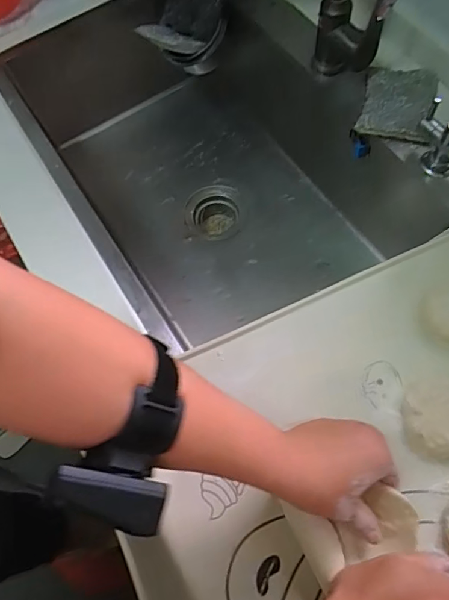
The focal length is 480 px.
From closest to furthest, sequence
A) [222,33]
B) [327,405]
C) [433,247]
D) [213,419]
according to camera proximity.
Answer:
[213,419], [327,405], [433,247], [222,33]

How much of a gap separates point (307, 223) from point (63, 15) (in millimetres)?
491

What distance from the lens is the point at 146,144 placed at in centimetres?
87.8

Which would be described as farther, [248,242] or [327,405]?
[248,242]

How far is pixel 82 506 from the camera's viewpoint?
28.1cm

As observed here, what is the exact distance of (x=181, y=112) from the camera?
0.89 m

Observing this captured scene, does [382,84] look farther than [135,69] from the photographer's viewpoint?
No

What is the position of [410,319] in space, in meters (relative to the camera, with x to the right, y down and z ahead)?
(0.196, 0.021, 0.503)

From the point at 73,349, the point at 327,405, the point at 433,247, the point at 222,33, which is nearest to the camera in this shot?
the point at 73,349

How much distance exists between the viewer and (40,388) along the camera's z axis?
0.26 metres

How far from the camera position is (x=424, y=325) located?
49.6 cm

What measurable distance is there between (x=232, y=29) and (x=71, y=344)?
0.70m

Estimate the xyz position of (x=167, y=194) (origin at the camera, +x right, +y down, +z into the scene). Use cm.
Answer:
(-9.9, -18.2, 82.6)

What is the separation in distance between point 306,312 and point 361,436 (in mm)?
169

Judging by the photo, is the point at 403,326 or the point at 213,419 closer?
the point at 213,419

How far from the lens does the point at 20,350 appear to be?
0.25 meters

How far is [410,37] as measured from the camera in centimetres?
64.2

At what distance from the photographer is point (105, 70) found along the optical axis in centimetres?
81.2

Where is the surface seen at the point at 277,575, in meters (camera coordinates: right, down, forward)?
(0.047, 0.246, 0.427)

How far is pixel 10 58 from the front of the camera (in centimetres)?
72.8

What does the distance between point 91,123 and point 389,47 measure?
20.32 inches

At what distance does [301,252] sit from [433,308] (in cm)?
29.7

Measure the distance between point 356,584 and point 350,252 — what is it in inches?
19.37
